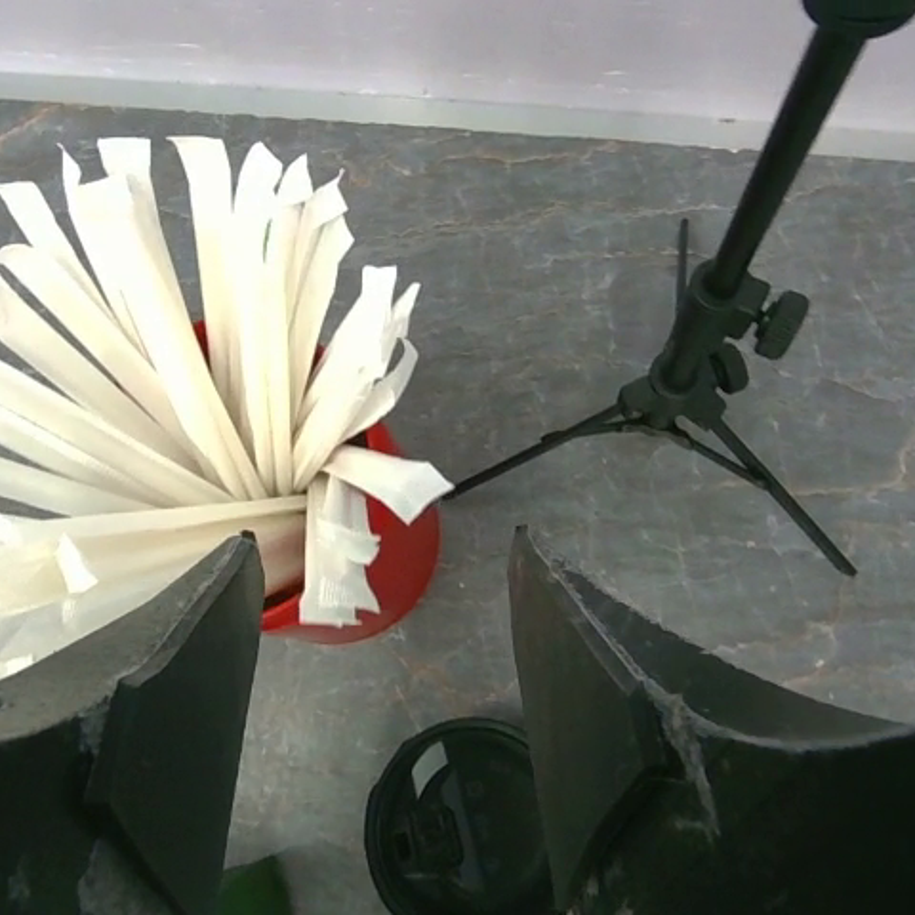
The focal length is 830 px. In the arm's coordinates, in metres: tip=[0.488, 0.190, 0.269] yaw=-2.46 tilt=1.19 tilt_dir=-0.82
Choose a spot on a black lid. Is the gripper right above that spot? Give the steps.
Black lid: at (454, 849)
Going straight down, the gripper lands at: (480, 652)
Offset right in the picture: about -0.013 m
Offset up in the picture: about -0.084 m
Picture right, in the arm's axes = (cos(yaw), sin(yaw)) = (cos(-2.46), sin(-2.46)) = (-0.777, -0.630)
Picture up, in the arm's axes = (-sin(yaw), cos(yaw)) = (0.630, -0.777)
Move = offset right * picture right + offset up * picture up = -0.013 * (-0.777, -0.630) + (-0.084) * (0.630, -0.777) = (-0.043, 0.073) m
Goal = tip + move = (0.488, 0.190) + (-0.043, 0.073) = (0.445, 0.263) m
Length of the move = sqrt((-0.043)^2 + 0.073^2) = 0.085 m
Lined up (within 0.02 m)? 0.085 >= 0.02, so no
